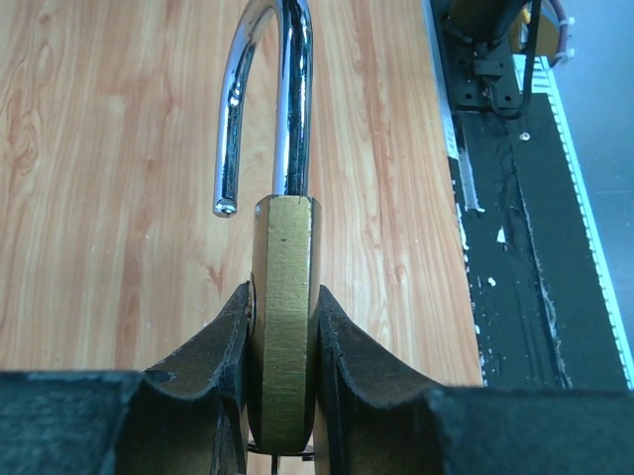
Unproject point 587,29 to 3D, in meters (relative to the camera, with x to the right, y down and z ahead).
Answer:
(0.296, -0.229, 0.488)

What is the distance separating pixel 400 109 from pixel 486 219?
0.128 meters

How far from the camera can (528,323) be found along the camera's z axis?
0.356m

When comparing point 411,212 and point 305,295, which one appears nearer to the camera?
point 305,295

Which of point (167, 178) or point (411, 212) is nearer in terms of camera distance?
point (167, 178)

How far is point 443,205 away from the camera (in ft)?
1.249

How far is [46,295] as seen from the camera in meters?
0.298

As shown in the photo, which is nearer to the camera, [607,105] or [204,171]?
[204,171]

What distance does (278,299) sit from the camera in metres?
0.091

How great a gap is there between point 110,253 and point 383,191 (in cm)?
22.9

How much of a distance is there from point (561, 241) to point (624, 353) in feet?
0.331

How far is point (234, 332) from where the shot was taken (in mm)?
97

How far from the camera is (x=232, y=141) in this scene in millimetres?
139

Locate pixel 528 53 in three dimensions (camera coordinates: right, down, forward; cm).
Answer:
(19.0, -16.6, 39.8)

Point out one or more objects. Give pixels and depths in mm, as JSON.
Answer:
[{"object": "brass padlock", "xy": [283, 336], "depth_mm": 90}, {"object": "steel shackle", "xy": [287, 108], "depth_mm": 97}]

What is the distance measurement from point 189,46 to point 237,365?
387mm

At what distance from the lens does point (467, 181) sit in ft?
1.293

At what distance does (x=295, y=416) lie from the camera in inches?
3.48
